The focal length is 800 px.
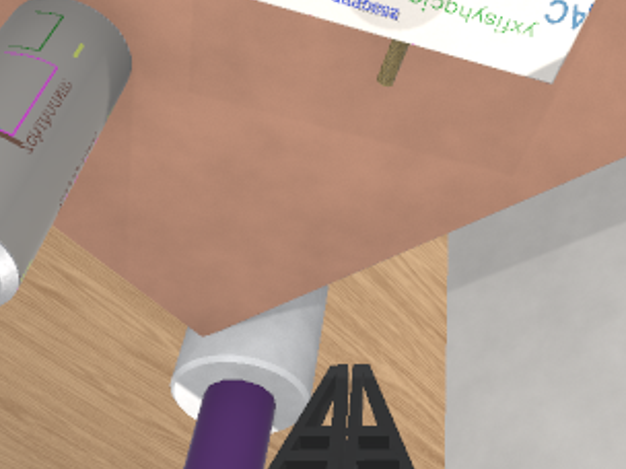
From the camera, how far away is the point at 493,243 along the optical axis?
0.86 meters

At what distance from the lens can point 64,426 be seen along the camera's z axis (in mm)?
2182

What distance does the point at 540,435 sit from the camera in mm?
668

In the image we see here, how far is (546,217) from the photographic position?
2.714 feet

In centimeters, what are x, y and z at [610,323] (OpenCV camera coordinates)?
(26.7, 8.1, 68.8)

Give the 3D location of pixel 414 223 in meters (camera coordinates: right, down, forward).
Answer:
(0.055, -0.006, 0.422)

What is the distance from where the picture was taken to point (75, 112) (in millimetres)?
318

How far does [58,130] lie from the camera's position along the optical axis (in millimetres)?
307

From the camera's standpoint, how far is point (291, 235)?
44.1 centimetres

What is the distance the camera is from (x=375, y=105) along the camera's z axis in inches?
14.57

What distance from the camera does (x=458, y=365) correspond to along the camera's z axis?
78.2 cm

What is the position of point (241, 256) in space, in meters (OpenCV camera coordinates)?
(-0.039, 0.012, 0.458)
